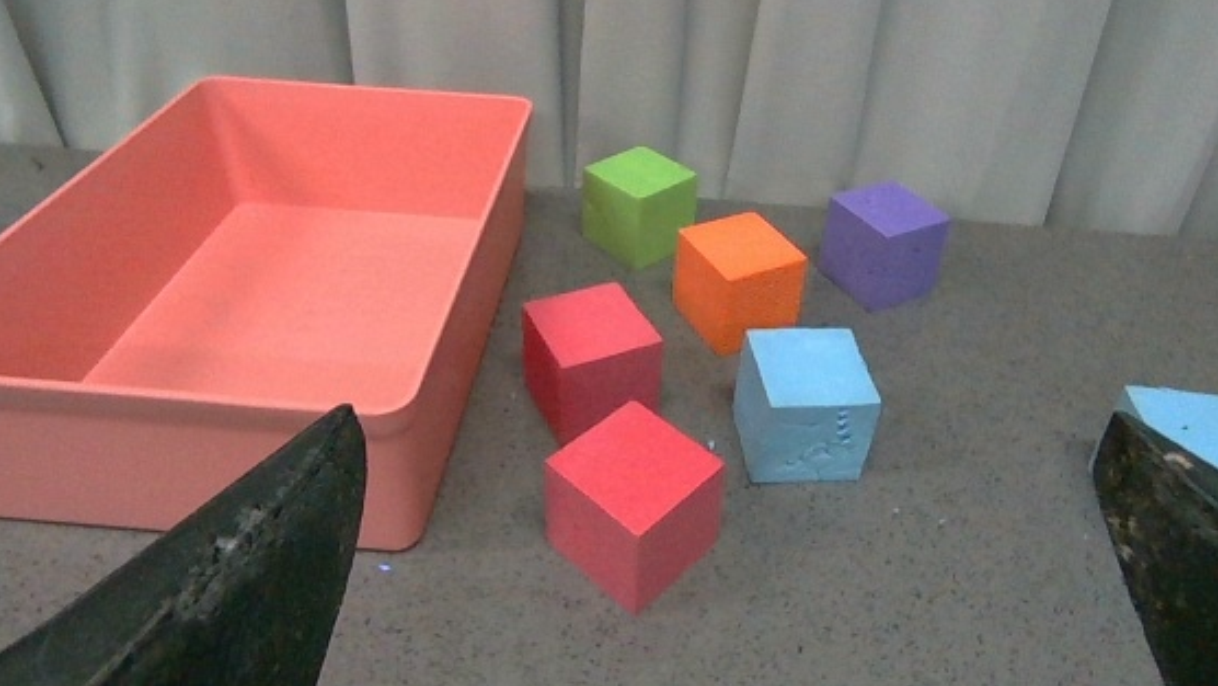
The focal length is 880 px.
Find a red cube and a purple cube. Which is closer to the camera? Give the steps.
Red cube: pixel (632, 487), depth ≈ 38.1 cm
Purple cube: pixel (886, 235), depth ≈ 56.9 cm
Depths: 38.1 < 56.9
Closer to the camera: red cube
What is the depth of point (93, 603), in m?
0.068
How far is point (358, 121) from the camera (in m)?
0.634
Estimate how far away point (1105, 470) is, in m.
0.098
